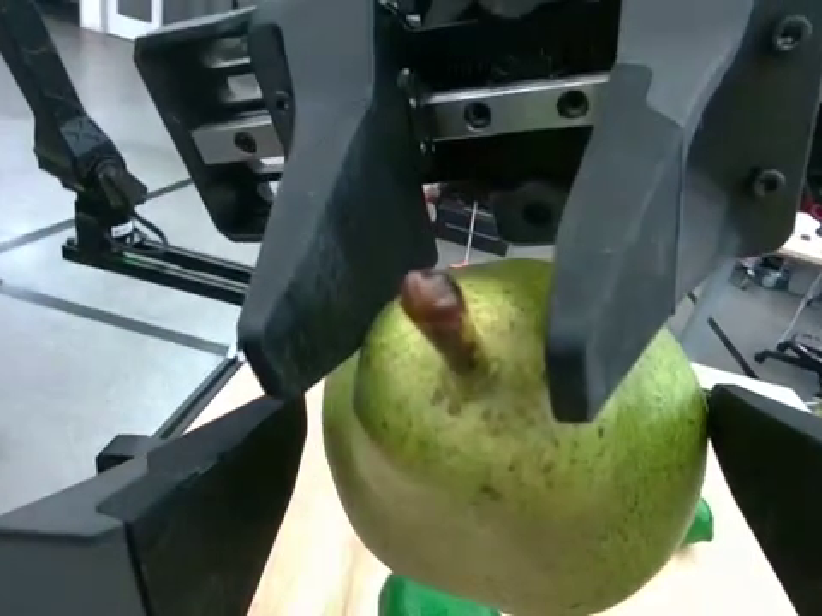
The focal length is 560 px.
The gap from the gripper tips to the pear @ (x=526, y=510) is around 0.032 m.
